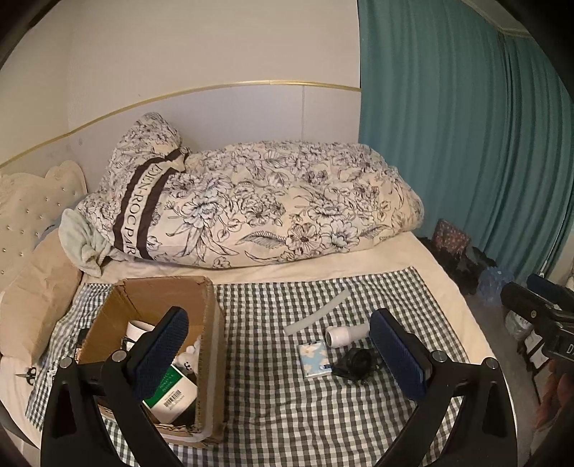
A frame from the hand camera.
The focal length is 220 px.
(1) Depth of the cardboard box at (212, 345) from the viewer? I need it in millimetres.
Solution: 306
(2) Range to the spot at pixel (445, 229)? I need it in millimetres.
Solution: 1547
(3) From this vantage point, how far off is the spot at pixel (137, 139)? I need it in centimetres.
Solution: 72.1
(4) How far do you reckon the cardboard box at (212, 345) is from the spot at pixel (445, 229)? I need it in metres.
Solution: 2.028
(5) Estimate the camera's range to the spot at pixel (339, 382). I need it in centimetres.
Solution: 34.9
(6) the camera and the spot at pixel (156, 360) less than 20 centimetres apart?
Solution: yes
